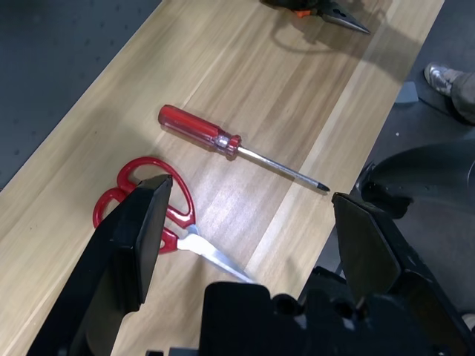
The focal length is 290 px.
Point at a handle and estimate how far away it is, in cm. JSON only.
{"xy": [190, 125], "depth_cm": 28.4}
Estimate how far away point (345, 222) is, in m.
0.108
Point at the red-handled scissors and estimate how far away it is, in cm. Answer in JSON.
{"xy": [194, 242], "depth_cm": 26.2}
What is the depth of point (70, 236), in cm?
27.4
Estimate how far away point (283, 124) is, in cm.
29.1
